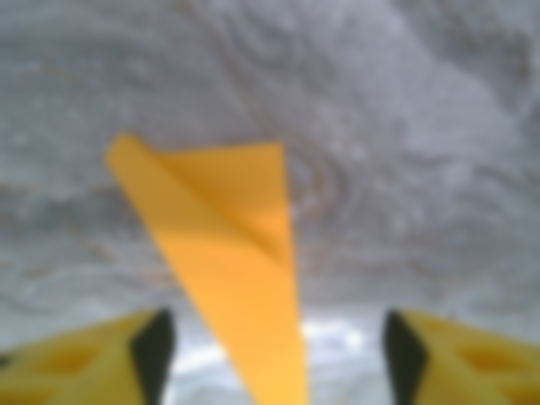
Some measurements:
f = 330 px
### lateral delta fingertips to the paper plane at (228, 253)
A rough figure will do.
23 mm to the left.

